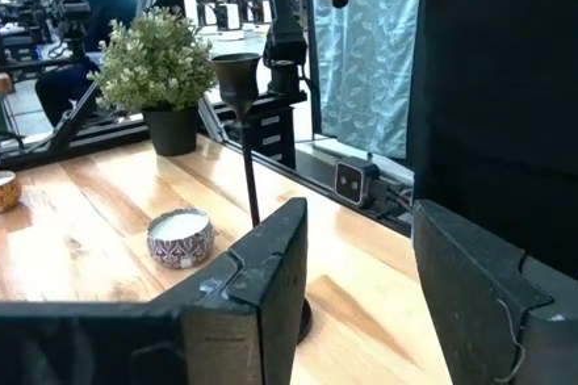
**Question:** right shift needed to reach the black candle stick holder at (x=234, y=65)? (Y/N)
**Answer:** N

**Question:** Suppose you drive the end effector forward by 0.3 meters. Would you still come up short of the black candle stick holder at (x=234, y=65)? (Y/N)
**Answer:** N

